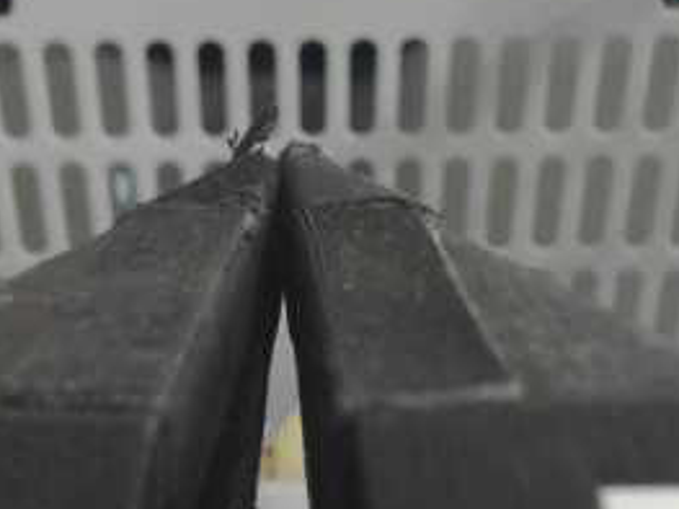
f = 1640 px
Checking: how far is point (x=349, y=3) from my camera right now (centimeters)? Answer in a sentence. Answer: The distance from the camera to point (x=349, y=3) is 50.3 centimeters.
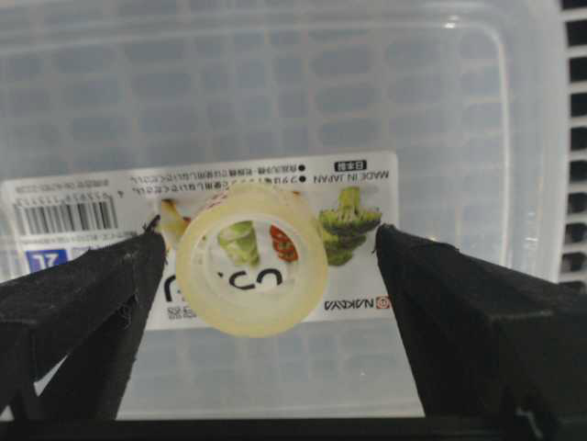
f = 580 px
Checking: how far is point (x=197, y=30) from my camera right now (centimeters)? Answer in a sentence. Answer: The distance from the camera to point (x=197, y=30) is 15.7 centimeters.
